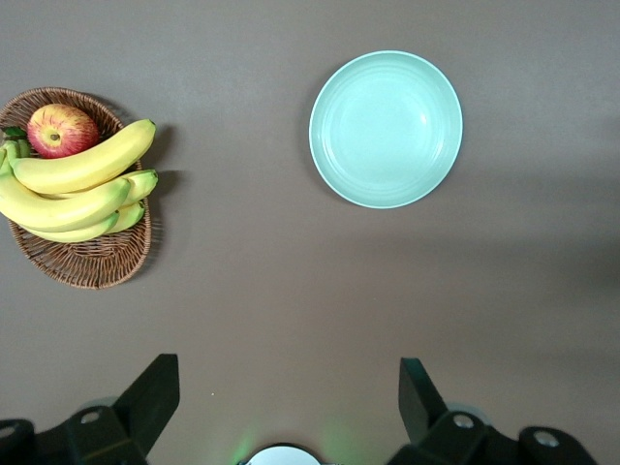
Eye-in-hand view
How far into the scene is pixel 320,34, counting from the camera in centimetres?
48
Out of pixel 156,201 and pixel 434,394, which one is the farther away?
pixel 156,201
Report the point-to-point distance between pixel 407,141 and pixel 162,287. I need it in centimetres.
43
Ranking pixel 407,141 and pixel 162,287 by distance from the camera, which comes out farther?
pixel 162,287
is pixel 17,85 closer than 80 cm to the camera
Yes
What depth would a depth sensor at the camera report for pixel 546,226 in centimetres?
54
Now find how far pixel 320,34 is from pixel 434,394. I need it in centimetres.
47
